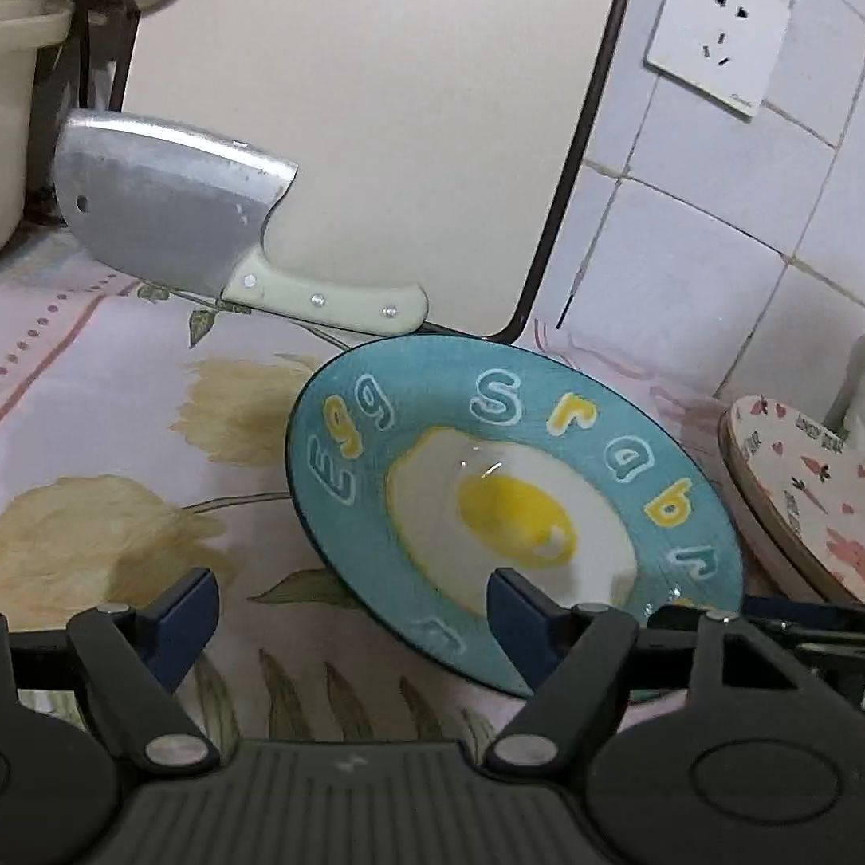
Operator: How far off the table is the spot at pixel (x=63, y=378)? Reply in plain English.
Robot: Measured up from the table, the spot at pixel (x=63, y=378) is at 0 centimeters.
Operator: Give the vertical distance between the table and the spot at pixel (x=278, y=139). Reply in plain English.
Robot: Measured up from the table, the spot at pixel (x=278, y=139) is at 9 centimeters.
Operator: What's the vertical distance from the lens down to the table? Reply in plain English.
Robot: The camera is 17 centimeters above the table.
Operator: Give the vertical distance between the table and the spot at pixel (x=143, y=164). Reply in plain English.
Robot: The spot at pixel (x=143, y=164) is 6 centimeters above the table.
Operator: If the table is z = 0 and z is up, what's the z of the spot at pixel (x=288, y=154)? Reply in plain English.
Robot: Relative to the table, the height of the spot at pixel (x=288, y=154) is 8 centimeters.
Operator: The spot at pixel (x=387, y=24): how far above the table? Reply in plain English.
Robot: The spot at pixel (x=387, y=24) is 17 centimeters above the table.
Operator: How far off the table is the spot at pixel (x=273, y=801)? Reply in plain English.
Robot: The spot at pixel (x=273, y=801) is 11 centimeters above the table.
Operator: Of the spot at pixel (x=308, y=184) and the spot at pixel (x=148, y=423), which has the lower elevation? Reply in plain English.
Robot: Of the spot at pixel (x=308, y=184) and the spot at pixel (x=148, y=423), the spot at pixel (x=148, y=423) is lower.
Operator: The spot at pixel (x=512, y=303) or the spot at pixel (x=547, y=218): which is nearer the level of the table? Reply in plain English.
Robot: Of the spot at pixel (x=512, y=303) and the spot at pixel (x=547, y=218), the spot at pixel (x=512, y=303) is lower.
